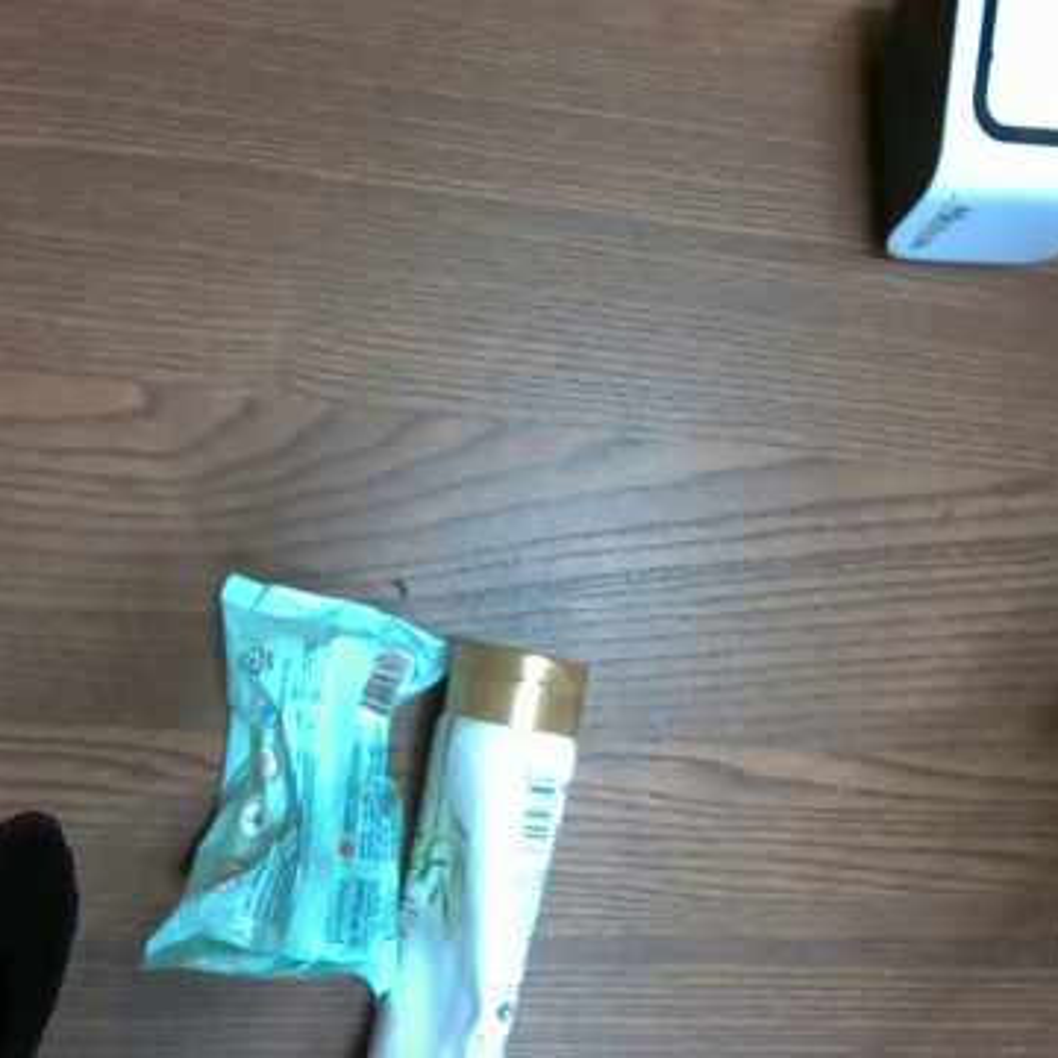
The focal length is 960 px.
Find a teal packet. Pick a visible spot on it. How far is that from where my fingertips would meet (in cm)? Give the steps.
Where the fingertips would meet: pixel (551, 869), depth ≈ 9.5 cm
Teal packet: pixel (283, 912), depth ≈ 30.4 cm
Ahead = object depth - fingertip depth = 30.4 - 9.5 = 20.9 cm
Right of the fingertips ≈ -8.8 cm
Down from the fingertips ≈ 8.8 cm
Total distance = sqrt(ahead^2 + right^2 + down^2) = sqrt(20.9^2 + (-8.8)^2 + 8.8^2) = 24.3 cm
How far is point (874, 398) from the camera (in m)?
0.401
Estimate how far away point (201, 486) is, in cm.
34.4
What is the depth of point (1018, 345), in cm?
41.8
